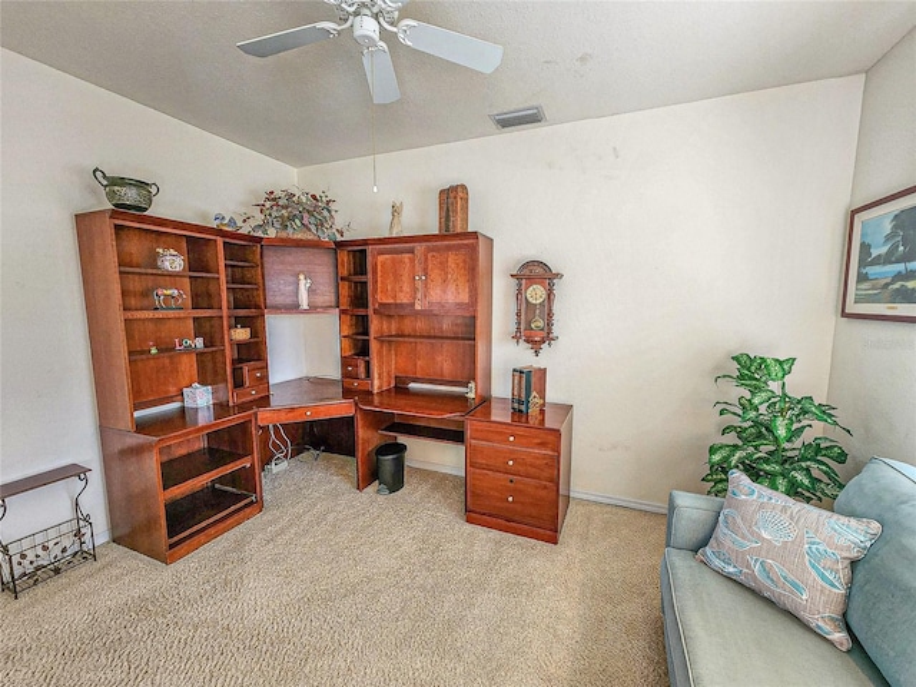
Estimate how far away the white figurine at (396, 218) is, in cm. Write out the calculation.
Endpoints: (396, 200), (395, 236)
Actual size: about 27.5 cm
Apparent size = sqrt((396 - 395)^2 + (236 - 200)^2) = 36 px
Focal length: about 400 px
Depth = focal length * actual size / apparent size = 400 * 27.5 / 36 = 305.6 cm
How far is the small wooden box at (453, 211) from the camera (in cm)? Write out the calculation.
Endpoints: (453, 185), (453, 233)
Actual size: about 35.1 cm
Apparent size = 233 - 185 = 48 px
Depth = focal length * actual size / apparent size = 400 * 35.1 / 48 = 292.5 cm
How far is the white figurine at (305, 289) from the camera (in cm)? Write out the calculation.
Endpoints: (304, 273), (304, 310)
Actual size: about 28.9 cm
Apparent size = 310 - 273 = 37 px
Depth = focal length * actual size / apparent size = 400 * 28.9 / 37 = 312.4 cm
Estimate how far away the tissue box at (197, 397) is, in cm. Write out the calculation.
Endpoints: (182, 395), (212, 395)
Actual size: about 21.5 cm
Apparent size = 212 - 182 = 30 px
Depth = focal length * actual size / apparent size = 400 * 21.5 / 30 = 286.7 cm
